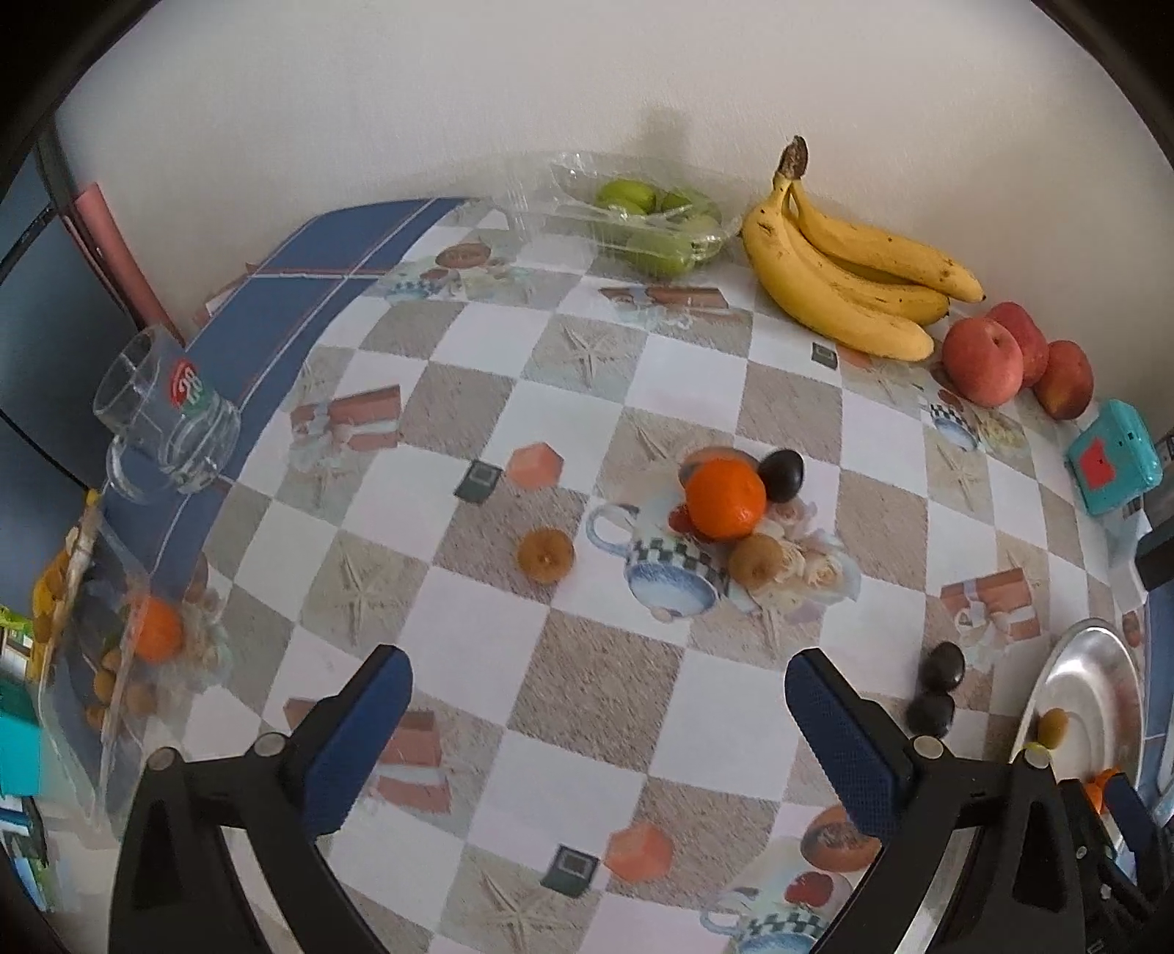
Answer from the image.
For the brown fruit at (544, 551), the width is 1.0 inches.
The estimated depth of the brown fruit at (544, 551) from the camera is 7.9 inches.
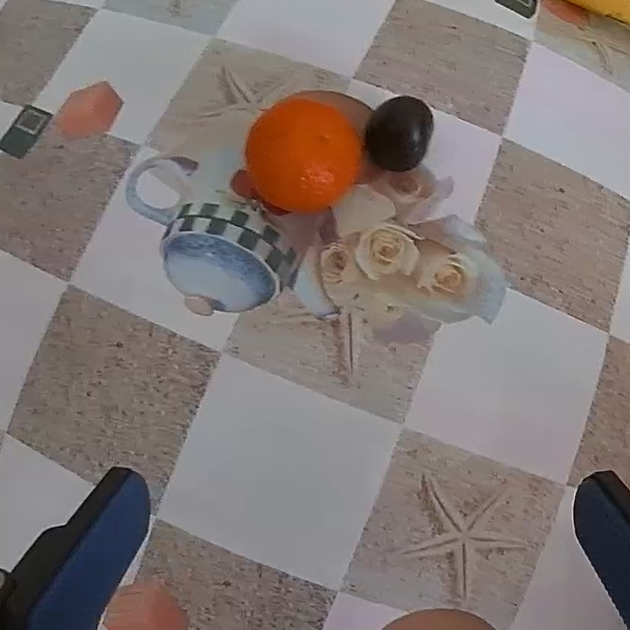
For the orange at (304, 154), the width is 1.5 inches.
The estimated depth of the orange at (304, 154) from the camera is 6.3 inches.
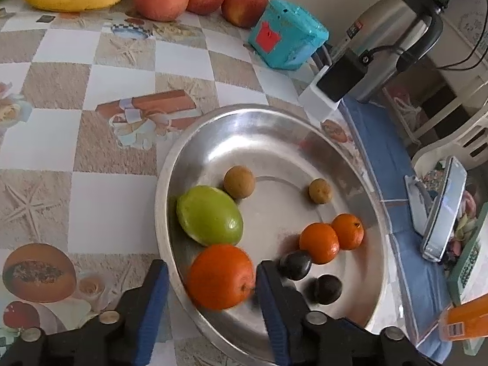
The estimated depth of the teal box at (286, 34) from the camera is 11.7 inches.
